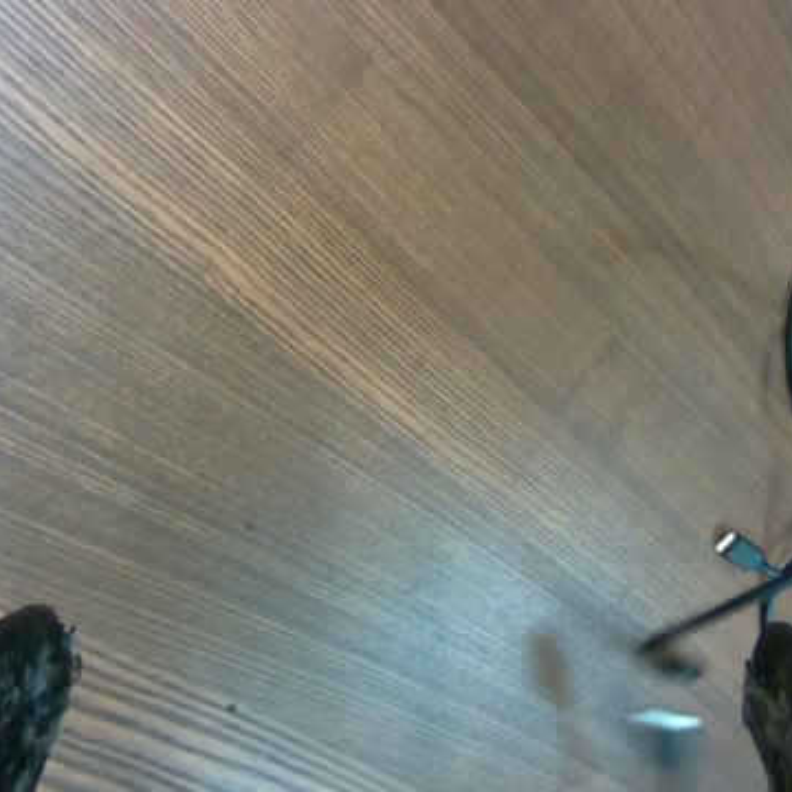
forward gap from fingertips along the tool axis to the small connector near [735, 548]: 0.260 meters
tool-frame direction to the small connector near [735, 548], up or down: Down
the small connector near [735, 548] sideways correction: Right 0.184 meters
